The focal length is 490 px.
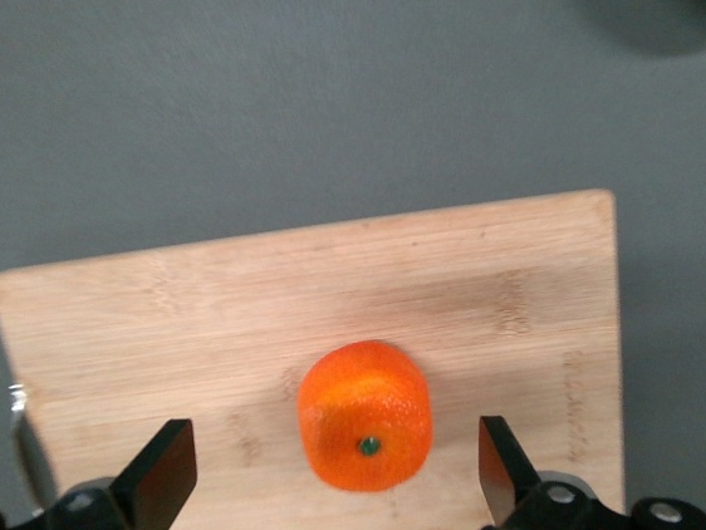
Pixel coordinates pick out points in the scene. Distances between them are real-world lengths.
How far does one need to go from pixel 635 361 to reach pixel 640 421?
39 mm

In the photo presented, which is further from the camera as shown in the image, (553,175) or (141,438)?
(141,438)

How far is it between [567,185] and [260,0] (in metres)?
0.185

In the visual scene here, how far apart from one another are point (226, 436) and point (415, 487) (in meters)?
0.113

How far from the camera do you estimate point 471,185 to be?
25.9 cm

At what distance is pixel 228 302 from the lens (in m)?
0.262

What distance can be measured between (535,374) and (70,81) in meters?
0.292

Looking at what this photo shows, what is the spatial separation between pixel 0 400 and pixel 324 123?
0.803 ft

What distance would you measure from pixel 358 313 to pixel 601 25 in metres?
0.194

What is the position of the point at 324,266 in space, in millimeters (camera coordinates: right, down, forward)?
(-15, 1, 258)

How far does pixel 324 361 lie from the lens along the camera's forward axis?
25.0 centimetres

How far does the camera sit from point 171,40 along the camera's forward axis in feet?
0.817

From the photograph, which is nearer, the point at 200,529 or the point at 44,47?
the point at 44,47

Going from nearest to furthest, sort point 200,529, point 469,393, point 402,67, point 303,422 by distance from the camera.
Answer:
point 303,422 → point 402,67 → point 469,393 → point 200,529

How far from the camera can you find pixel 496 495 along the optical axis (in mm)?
129

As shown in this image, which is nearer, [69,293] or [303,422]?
[303,422]

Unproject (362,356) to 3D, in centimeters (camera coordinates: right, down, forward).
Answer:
(0.5, 4.5, 23.9)

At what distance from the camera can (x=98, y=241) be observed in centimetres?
26.8

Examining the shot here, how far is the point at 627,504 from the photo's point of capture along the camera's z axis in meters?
0.291

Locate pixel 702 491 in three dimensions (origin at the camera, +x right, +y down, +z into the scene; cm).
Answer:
(21.5, 13.9, 28.9)

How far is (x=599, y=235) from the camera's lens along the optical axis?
0.821 ft

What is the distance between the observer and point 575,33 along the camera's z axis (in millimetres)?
244

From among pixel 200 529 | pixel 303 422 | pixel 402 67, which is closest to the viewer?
pixel 303 422
